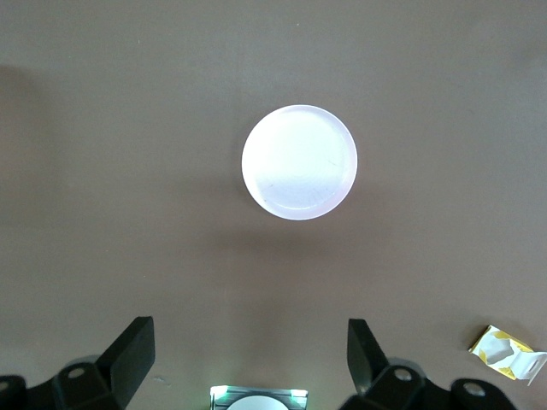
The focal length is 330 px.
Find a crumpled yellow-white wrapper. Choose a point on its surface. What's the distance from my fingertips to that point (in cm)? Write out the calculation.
Where the fingertips would meet: pixel (253, 326), depth ~ 16.4 cm
Crumpled yellow-white wrapper: pixel (507, 352), depth ~ 61.8 cm
Ahead = object depth - fingertip depth = 61.8 - 16.4 = 45.4 cm
Right of the fingertips ~ 44.8 cm
Down from the fingertips ~ 21.6 cm
Total distance = sqrt(ahead**2 + right**2 + down**2) = sqrt(45.4**2 + 44.8**2 + 21.6**2) = 67.3 cm
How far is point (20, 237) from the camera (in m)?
0.568
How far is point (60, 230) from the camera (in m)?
0.566
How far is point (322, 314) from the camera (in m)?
0.616
